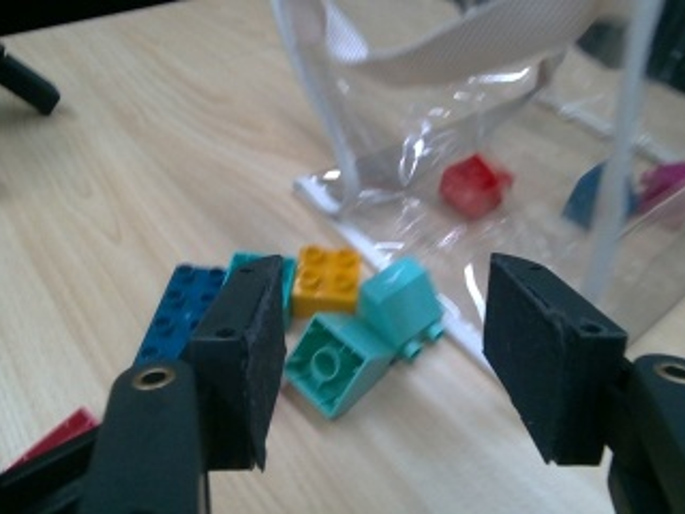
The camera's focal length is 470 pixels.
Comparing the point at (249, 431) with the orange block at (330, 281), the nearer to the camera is the point at (249, 431).
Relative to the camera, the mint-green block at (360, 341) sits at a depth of 0.198 m.
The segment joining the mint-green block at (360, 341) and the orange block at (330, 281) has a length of 0.039 m.
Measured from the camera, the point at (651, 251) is 0.279 m away.
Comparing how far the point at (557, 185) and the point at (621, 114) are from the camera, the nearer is the point at (621, 114).
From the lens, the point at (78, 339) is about 0.221 m away.
